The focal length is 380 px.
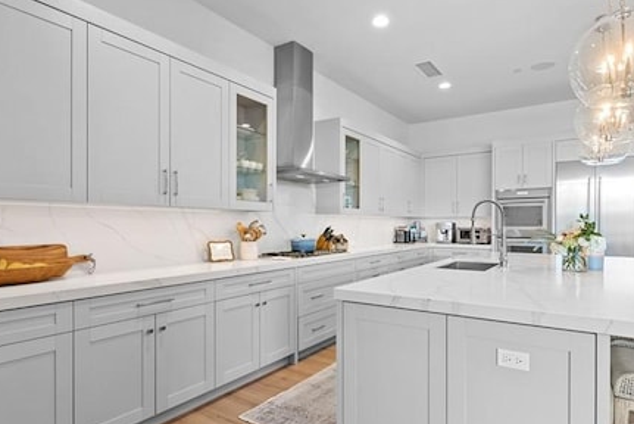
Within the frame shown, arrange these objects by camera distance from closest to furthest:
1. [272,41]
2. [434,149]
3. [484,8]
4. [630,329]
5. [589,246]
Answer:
[630,329] → [589,246] → [484,8] → [272,41] → [434,149]

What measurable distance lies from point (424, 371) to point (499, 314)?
1.35ft

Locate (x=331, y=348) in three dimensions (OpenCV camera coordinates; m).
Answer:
(0.16, 1.37, 3.70)

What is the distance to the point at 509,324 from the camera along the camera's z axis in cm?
138

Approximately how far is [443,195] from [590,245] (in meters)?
3.65

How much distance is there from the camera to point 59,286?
6.18ft

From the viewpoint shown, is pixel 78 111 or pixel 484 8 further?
pixel 484 8

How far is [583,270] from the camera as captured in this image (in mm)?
2397

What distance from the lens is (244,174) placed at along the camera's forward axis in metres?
3.20

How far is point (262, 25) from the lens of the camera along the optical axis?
11.3ft

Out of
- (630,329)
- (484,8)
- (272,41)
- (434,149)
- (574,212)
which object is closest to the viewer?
(630,329)

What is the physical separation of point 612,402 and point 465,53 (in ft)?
11.4

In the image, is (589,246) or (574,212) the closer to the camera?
(589,246)

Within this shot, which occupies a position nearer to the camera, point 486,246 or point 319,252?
point 319,252

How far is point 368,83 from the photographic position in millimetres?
4782

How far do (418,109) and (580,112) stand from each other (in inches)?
127

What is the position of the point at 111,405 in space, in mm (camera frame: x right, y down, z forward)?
(-1072, 1018, 1975)

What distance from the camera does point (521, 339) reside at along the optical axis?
4.41 feet

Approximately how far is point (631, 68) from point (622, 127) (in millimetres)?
515

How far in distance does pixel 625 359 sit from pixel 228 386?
236 centimetres

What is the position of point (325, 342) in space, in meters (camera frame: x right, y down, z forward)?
(0.10, 1.32, 3.72)

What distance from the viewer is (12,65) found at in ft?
6.21

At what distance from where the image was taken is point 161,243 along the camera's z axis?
9.18ft
